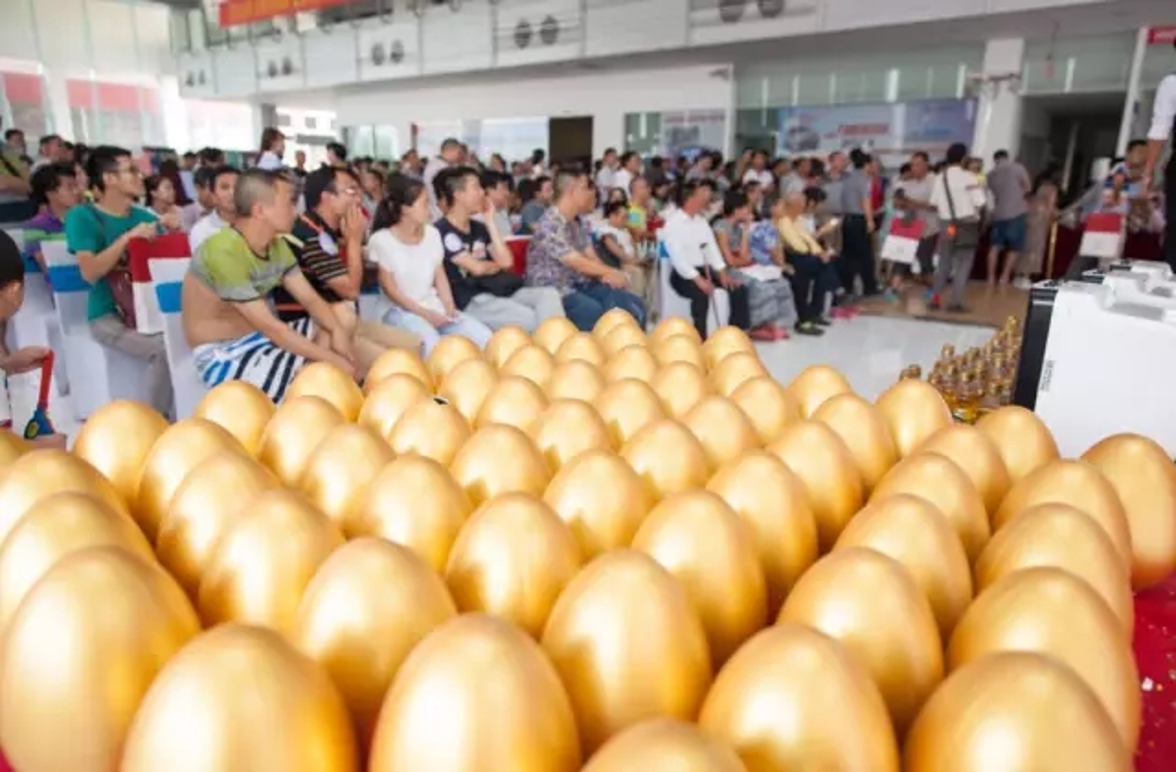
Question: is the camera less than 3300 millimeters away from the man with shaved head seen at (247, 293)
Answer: No.

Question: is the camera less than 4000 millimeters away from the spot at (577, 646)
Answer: Yes.

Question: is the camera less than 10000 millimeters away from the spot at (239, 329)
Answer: Yes.

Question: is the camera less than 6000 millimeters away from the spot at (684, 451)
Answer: Yes.

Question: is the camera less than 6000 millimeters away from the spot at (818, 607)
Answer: Yes.

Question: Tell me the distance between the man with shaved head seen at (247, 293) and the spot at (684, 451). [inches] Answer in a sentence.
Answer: A string stretched from the man with shaved head seen at (247, 293) to the spot at (684, 451) would measure 96.5 inches.

